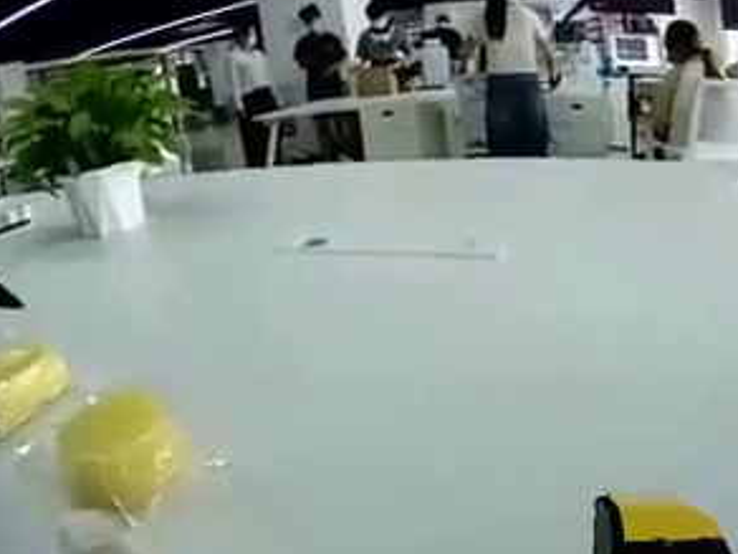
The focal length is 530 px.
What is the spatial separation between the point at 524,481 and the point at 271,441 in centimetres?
16.3

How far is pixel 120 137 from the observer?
82.3cm

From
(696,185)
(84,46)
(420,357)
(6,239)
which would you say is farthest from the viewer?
(84,46)

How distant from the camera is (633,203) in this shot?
2.536 feet

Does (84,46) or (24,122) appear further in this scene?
(84,46)

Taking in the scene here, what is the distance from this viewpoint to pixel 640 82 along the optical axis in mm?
2798

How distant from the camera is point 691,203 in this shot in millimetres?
750

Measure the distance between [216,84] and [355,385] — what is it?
5.621m

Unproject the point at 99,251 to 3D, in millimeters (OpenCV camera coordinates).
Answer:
(-450, -43, 815)

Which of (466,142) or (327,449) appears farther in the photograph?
(466,142)

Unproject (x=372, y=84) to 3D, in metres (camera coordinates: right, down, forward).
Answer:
(0.059, -1.386, 3.697)

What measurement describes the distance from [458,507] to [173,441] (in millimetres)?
176

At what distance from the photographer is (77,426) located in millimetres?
297

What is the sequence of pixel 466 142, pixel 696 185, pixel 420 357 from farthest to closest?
pixel 466 142 > pixel 696 185 > pixel 420 357

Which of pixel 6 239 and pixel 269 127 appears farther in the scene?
pixel 269 127

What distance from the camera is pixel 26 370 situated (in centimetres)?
37.3

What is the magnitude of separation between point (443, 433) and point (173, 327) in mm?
314

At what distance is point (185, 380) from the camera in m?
0.417

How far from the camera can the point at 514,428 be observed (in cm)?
32.6

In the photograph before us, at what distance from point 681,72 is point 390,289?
2.243 m

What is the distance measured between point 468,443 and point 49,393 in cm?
33.9

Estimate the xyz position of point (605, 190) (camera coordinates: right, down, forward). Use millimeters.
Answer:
(411, -144, 848)

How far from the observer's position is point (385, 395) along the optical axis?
37.6 cm
